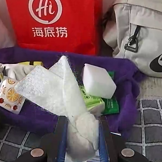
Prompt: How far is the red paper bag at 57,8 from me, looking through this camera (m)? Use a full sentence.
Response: The depth of the red paper bag at 57,8 is 0.35 m.

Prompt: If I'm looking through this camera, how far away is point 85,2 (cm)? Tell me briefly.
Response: The camera is separated from point 85,2 by 33 cm.

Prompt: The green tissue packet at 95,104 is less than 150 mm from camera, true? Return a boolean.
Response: False

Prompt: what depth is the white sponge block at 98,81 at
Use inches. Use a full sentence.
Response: From where the picture was taken, the white sponge block at 98,81 is about 11 in away.

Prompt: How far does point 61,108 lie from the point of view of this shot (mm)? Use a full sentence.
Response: Relative to the camera, point 61,108 sits at a depth of 130 mm.

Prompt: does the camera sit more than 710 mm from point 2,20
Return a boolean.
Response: False

